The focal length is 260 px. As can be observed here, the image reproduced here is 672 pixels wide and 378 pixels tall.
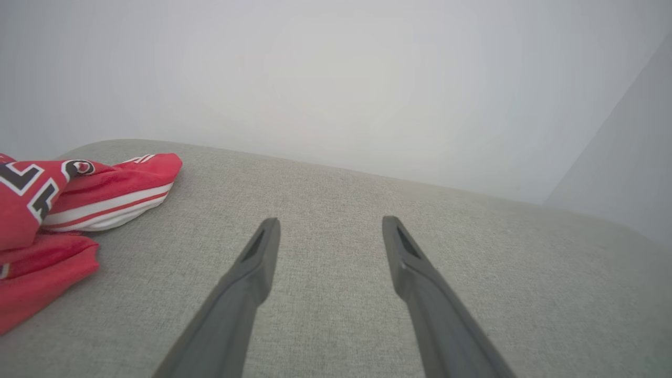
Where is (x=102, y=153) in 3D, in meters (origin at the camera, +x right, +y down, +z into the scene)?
(-0.328, -0.041, 0.352)

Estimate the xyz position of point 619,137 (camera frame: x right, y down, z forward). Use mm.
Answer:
(694, -111, 589)

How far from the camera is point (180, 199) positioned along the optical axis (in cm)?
28.4

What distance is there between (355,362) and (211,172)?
27.9cm

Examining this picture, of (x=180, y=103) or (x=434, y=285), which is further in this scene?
(x=180, y=103)

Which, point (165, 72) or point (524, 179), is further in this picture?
point (524, 179)

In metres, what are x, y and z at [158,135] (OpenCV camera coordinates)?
(-0.384, -0.102, 0.554)

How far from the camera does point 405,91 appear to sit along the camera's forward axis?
0.511m

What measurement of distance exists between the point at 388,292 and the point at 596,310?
22.7 cm

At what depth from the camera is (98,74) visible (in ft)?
1.592

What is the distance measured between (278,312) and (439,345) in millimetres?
163

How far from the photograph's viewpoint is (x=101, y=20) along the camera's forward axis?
433 mm

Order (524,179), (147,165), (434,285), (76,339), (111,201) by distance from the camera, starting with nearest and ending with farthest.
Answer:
1. (434,285)
2. (76,339)
3. (111,201)
4. (147,165)
5. (524,179)

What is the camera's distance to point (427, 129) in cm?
55.7

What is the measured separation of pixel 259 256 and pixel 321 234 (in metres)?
0.191

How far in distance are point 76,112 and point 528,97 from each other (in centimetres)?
96.3

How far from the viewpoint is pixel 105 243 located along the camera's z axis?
8.68 inches

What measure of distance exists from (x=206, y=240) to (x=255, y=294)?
0.629ft

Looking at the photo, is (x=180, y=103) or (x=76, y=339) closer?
(x=76, y=339)

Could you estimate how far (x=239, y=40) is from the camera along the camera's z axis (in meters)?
0.454

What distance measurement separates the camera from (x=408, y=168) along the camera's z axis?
1.993 feet

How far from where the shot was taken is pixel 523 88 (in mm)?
517

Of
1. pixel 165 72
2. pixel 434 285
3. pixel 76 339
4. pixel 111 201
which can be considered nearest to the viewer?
pixel 434 285
